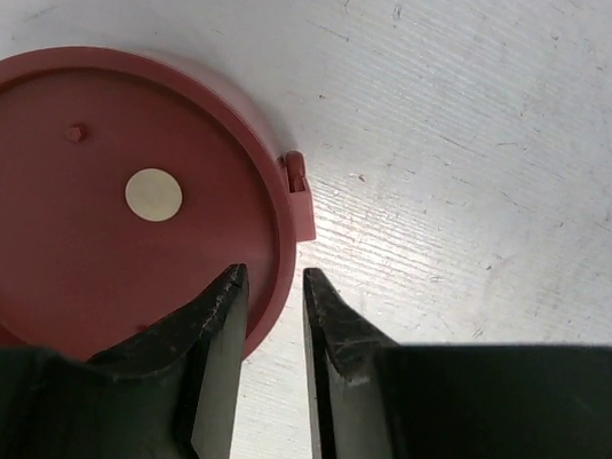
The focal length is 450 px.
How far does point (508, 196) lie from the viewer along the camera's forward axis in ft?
0.819

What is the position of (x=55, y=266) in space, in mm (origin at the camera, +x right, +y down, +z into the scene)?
(-102, 15, 179)

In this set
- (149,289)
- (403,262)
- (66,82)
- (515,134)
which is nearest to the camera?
(66,82)

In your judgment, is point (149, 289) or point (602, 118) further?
point (602, 118)

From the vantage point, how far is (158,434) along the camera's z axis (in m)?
0.067

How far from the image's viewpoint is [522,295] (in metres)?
0.274

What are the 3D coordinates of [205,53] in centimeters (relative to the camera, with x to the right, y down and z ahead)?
(-4.8, -8.4, 21.1)

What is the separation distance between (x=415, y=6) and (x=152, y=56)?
0.416 ft

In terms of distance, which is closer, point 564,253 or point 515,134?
point 515,134

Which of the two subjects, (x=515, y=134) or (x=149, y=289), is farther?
(x=515, y=134)

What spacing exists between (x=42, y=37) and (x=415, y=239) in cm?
21.4

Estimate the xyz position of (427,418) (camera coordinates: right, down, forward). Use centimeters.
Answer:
(1.0, 1.5, 3.6)

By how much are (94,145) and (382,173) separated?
14.2 cm

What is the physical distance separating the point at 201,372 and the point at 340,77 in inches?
6.67

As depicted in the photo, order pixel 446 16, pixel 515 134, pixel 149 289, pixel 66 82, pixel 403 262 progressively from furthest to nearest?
1. pixel 403 262
2. pixel 515 134
3. pixel 446 16
4. pixel 149 289
5. pixel 66 82

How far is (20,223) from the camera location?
171 mm

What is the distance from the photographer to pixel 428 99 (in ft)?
0.745

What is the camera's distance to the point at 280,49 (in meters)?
0.214

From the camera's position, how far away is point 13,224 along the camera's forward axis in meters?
0.171

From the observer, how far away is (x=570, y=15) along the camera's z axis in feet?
0.714

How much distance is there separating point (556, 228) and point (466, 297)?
0.208 feet

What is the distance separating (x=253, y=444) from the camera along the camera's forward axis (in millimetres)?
303

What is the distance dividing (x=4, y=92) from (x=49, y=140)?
0.021m
